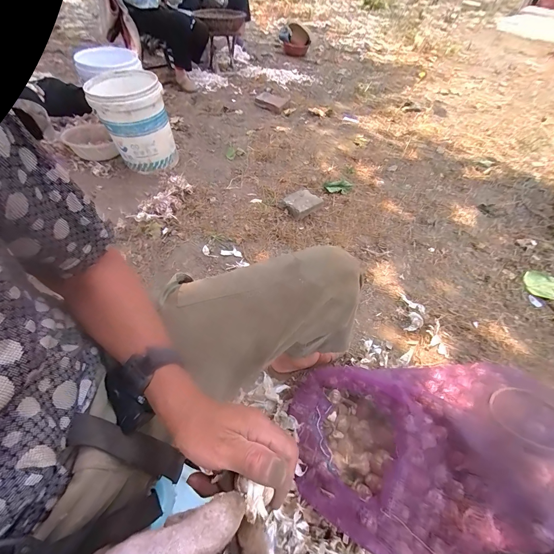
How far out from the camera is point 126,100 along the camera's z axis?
1161 millimetres

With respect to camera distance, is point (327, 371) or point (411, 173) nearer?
point (327, 371)

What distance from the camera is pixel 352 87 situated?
2239 mm

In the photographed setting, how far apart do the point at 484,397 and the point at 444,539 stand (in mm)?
311

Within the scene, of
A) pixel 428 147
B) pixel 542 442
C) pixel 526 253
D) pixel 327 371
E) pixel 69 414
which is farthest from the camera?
pixel 428 147

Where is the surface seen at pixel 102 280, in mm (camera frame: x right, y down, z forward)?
(-207, 4, 322)

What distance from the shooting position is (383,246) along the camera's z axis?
1162 mm

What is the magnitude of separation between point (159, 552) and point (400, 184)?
5.262ft

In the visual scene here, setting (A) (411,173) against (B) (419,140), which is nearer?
(A) (411,173)

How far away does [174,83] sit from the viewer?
2.170 metres

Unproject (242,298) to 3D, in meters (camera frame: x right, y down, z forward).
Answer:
(-0.047, 0.029, 0.376)

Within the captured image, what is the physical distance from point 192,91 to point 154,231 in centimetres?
156.3

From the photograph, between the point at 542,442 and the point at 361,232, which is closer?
the point at 542,442

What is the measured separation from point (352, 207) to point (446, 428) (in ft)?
3.118

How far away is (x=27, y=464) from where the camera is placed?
0.206 meters

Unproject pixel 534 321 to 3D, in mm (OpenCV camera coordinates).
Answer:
(908, 158, 955)

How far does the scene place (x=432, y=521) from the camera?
22.17 inches

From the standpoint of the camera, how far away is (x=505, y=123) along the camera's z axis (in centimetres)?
196.1

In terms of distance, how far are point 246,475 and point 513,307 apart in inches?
45.54

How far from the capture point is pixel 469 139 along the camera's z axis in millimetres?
1781

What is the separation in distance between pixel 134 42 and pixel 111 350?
243.2 cm

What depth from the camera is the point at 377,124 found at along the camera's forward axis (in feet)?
6.019

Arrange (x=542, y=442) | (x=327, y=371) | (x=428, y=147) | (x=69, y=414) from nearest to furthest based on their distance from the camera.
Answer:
1. (x=69, y=414)
2. (x=542, y=442)
3. (x=327, y=371)
4. (x=428, y=147)
